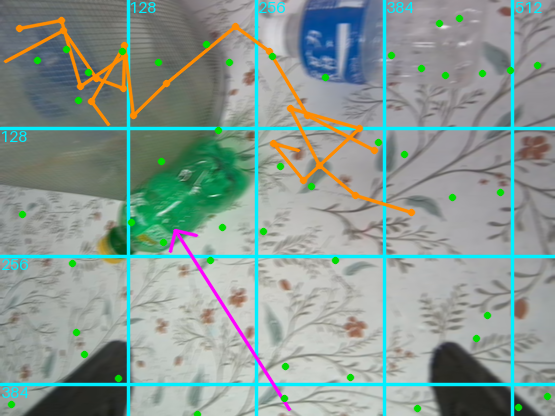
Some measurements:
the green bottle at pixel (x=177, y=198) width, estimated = 5.7 cm
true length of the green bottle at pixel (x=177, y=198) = 15.5 cm
